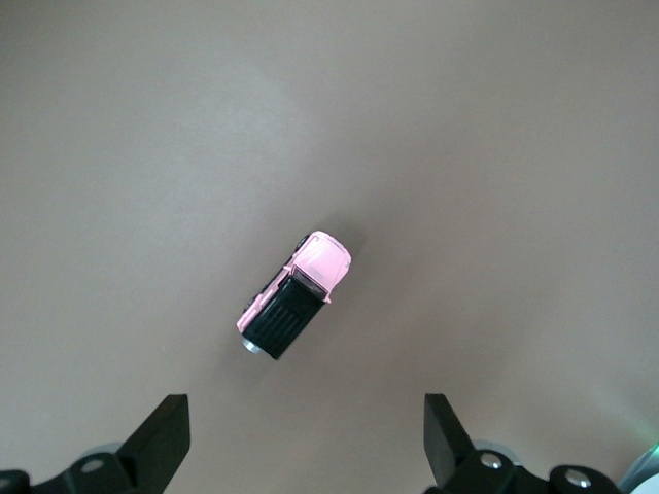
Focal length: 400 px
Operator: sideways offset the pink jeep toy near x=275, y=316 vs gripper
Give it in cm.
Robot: My estimate is 4.2 cm to the left.
